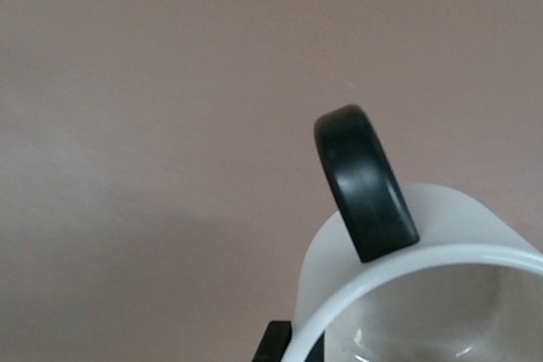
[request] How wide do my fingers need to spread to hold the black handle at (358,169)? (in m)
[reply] Approx. 0.016 m.
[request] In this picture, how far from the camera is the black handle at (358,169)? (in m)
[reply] Approx. 0.123 m.
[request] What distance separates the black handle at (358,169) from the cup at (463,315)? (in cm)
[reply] Approx. 10.8 cm.
